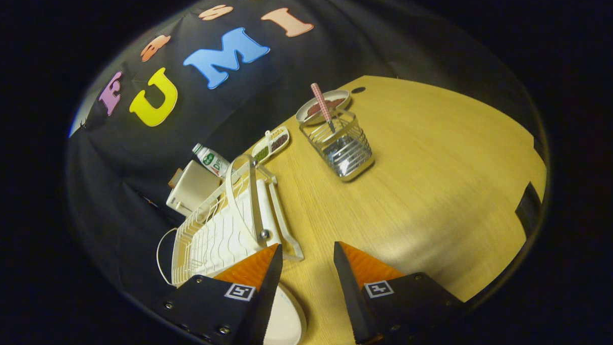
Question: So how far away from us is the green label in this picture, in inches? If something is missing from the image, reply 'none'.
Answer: roughly 17.7 inches

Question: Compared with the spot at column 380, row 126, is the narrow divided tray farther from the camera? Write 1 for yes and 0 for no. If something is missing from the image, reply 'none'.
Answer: 1

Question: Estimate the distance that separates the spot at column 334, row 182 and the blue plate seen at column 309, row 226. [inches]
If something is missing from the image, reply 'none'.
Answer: none

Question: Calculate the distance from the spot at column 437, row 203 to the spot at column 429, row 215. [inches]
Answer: roughly 0.9 inches

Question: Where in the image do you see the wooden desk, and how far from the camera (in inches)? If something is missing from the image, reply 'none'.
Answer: column 425, row 194, 6.9 inches

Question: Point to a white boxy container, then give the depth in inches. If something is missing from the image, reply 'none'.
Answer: column 190, row 192, 16.1 inches

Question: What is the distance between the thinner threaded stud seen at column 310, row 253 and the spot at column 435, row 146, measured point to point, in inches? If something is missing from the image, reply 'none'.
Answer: none

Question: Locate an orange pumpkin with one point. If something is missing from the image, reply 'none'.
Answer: none

